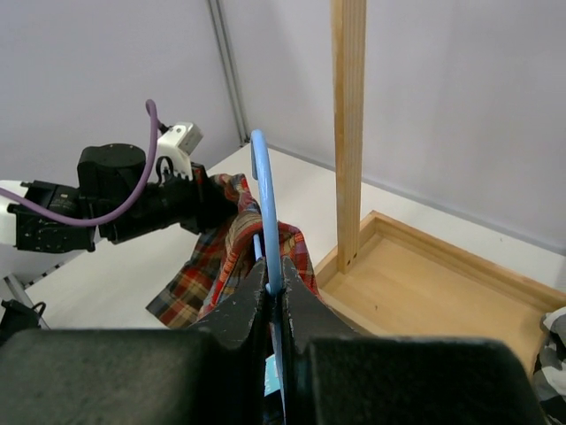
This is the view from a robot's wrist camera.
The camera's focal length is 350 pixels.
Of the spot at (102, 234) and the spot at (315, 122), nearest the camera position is the spot at (102, 234).
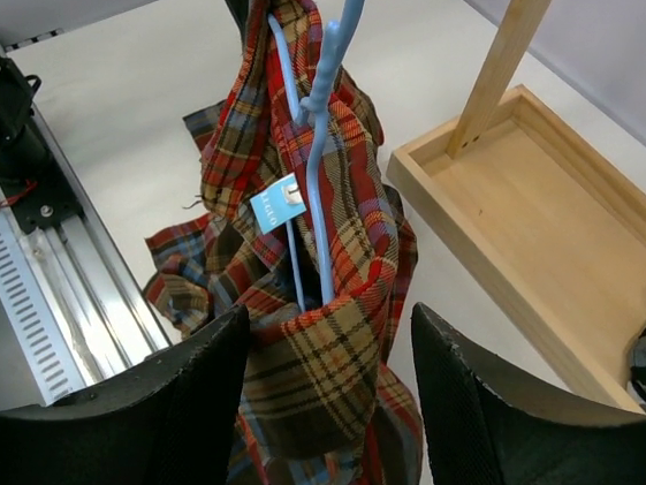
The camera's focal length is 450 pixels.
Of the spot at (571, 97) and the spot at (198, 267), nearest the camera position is the spot at (198, 267).
